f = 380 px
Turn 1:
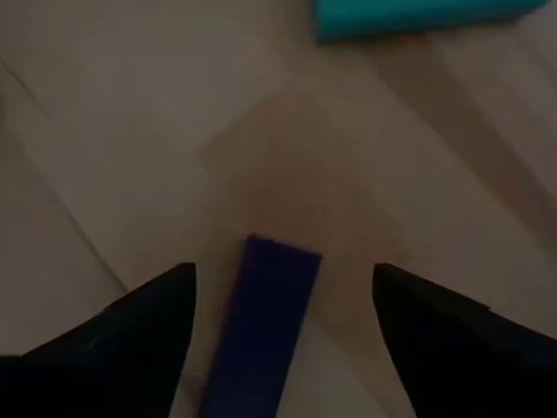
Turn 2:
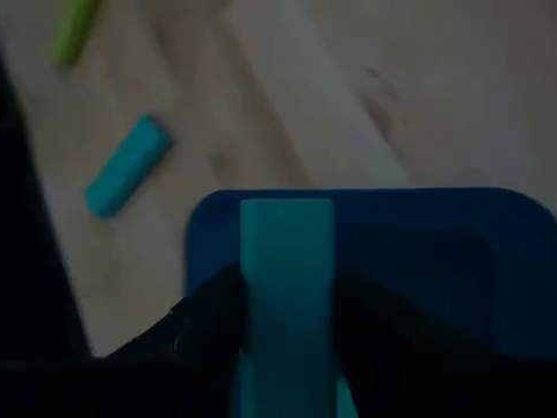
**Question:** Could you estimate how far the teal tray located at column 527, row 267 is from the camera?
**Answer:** approximately 113 millimetres

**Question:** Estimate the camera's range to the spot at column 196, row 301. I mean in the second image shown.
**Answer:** approximately 76 millimetres

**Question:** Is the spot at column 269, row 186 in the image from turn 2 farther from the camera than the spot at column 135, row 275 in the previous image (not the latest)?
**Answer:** yep

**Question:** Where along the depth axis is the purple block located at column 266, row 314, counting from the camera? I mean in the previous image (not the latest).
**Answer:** approximately 123 millimetres

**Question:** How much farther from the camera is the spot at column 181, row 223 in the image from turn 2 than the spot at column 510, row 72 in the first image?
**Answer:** 100 millimetres

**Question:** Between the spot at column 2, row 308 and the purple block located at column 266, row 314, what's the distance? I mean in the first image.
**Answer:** approximately 95 millimetres

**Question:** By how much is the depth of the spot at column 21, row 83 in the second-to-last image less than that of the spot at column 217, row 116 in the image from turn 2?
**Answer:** 104 millimetres

